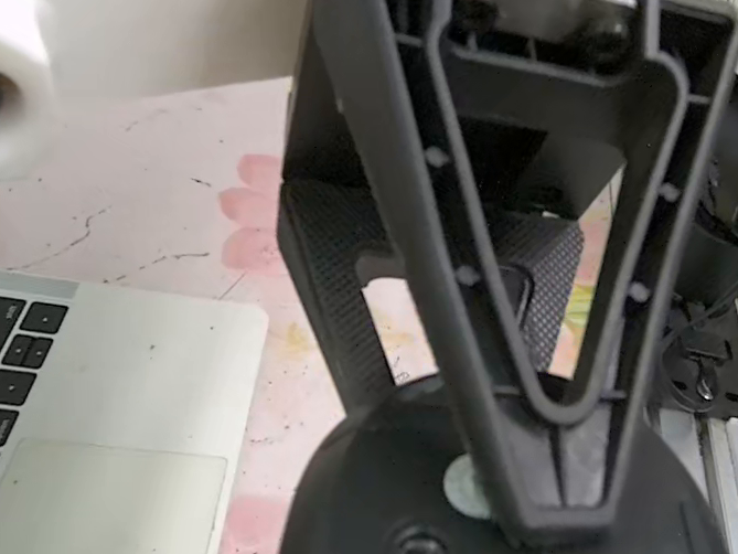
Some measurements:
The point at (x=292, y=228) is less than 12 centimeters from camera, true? Nope.
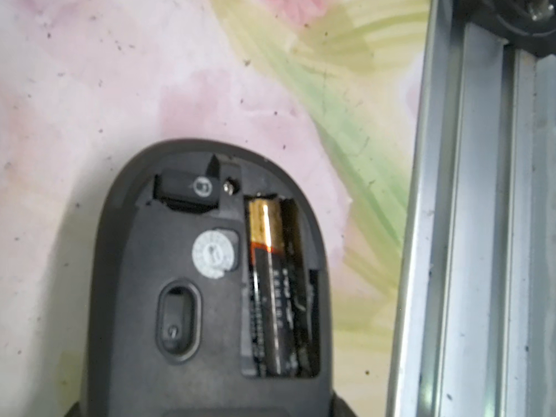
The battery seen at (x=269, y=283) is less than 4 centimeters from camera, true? Nope.
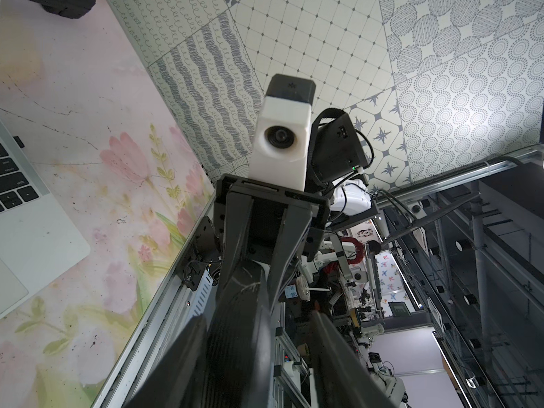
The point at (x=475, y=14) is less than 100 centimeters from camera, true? Yep.
